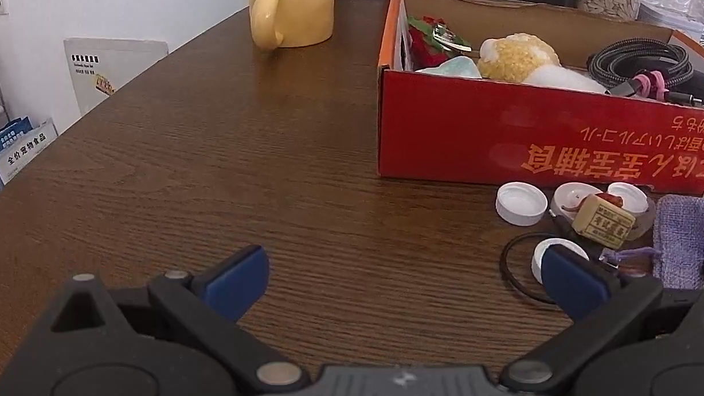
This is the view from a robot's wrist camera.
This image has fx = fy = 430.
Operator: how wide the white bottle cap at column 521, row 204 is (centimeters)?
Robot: It measures about 3.0 centimeters.
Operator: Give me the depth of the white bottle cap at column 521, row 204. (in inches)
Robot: Roughly 9.3 inches.
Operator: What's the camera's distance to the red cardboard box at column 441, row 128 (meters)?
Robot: About 0.239 meters.
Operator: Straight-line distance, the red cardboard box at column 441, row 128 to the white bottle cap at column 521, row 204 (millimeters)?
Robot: Estimated: 63 millimeters.
